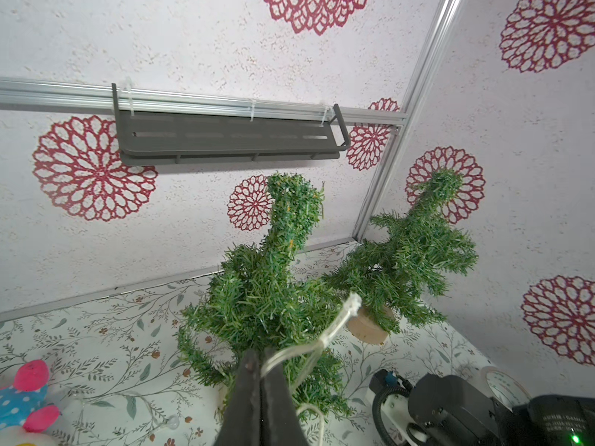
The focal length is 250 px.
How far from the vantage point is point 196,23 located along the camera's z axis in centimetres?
41.0

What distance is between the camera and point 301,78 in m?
0.548

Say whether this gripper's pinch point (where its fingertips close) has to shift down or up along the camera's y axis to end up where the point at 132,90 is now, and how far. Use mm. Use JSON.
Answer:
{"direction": "up", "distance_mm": 263}

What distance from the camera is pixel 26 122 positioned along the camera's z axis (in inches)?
14.36

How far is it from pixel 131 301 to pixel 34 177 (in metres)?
0.304

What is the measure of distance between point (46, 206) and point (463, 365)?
37.65 inches

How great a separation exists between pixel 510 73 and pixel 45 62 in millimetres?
927

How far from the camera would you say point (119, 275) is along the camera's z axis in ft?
1.925

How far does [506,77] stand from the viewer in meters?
0.644

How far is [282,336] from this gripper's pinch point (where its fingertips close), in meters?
0.204

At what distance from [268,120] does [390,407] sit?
511 millimetres

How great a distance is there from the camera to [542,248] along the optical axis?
63.5cm

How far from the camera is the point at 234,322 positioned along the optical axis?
0.279 metres

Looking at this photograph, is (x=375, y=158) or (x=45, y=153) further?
(x=375, y=158)

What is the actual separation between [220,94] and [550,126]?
69.4 cm

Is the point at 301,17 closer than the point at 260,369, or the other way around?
the point at 260,369

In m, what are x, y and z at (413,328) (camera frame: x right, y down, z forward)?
(0.286, 0.251, 0.677)

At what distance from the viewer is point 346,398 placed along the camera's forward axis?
1.634 ft

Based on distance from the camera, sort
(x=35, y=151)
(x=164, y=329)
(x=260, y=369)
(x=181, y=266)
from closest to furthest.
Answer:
1. (x=260, y=369)
2. (x=35, y=151)
3. (x=164, y=329)
4. (x=181, y=266)

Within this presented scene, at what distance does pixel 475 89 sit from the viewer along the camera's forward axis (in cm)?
69.2

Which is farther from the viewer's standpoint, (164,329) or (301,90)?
(301,90)

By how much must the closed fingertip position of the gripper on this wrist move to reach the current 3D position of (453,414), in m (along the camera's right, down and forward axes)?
(0.166, 0.130, 0.179)

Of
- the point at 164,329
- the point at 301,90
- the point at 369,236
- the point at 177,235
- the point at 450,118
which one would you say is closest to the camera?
the point at 164,329

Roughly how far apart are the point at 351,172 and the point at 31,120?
74.3 centimetres

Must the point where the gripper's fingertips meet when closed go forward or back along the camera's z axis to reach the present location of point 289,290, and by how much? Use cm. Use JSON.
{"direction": "forward", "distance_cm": 18.4}

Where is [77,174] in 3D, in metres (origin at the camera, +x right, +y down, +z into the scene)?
(-0.433, -0.089, 0.438)

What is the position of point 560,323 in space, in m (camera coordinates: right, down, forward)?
(0.563, 0.204, 0.626)
